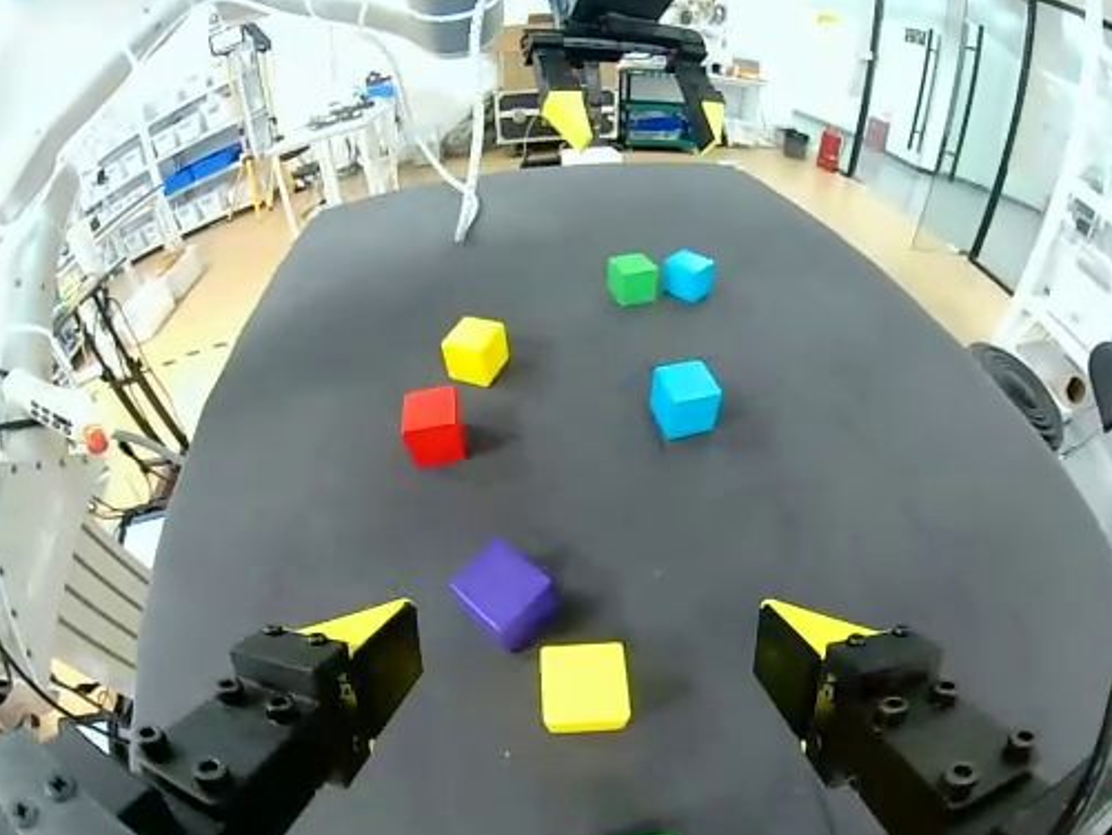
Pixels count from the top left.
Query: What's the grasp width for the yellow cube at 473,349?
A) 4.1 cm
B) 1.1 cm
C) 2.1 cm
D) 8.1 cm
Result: A)
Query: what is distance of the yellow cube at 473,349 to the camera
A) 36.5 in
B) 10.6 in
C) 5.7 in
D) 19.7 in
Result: B)
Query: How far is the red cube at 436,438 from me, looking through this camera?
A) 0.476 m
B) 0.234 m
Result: B)
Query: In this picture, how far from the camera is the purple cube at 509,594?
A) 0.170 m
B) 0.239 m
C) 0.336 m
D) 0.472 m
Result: A)
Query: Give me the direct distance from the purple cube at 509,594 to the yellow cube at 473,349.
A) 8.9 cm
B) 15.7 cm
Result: B)
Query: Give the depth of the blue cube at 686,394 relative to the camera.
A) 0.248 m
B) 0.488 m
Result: A)
